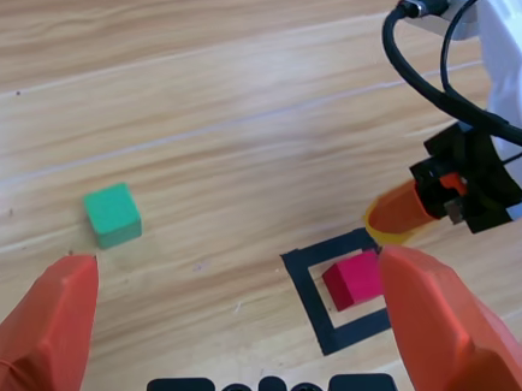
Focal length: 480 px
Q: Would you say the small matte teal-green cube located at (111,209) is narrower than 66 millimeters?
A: Yes.
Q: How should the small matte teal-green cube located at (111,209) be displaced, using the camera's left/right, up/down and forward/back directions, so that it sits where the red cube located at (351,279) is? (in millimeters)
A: Right 211 millimeters, down 61 millimeters and forward 0 millimeters.
